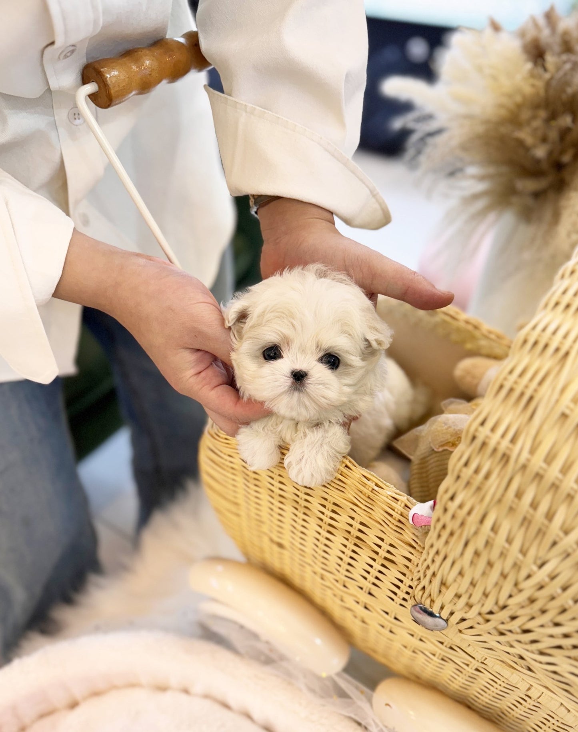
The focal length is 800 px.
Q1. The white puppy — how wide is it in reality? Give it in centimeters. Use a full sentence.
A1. The span of the white puppy from edge to edge is 8.8 centimetres.

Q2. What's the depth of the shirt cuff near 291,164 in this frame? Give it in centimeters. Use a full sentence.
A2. The depth of the shirt cuff near 291,164 is 53.7 centimetres.

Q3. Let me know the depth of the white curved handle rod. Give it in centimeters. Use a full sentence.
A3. The white curved handle rod is at a depth of 52.0 centimetres.

